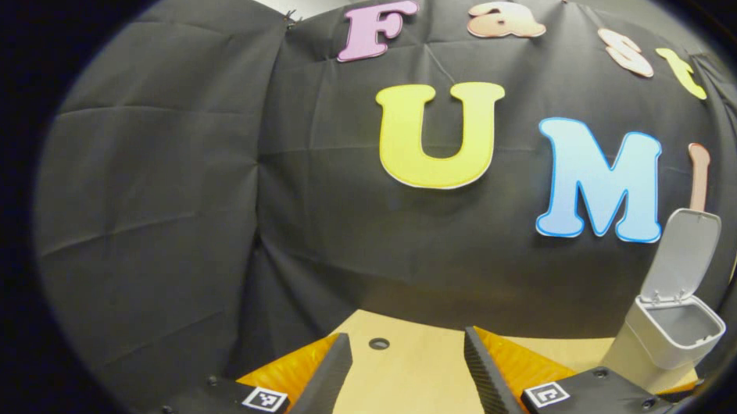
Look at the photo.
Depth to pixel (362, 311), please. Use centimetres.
81.5 cm
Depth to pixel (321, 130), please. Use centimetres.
80.5 cm
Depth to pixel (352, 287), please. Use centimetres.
79.9 cm
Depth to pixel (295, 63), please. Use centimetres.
87.4 cm
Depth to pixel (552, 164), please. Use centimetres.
48.6 cm
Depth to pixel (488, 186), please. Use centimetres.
57.1 cm
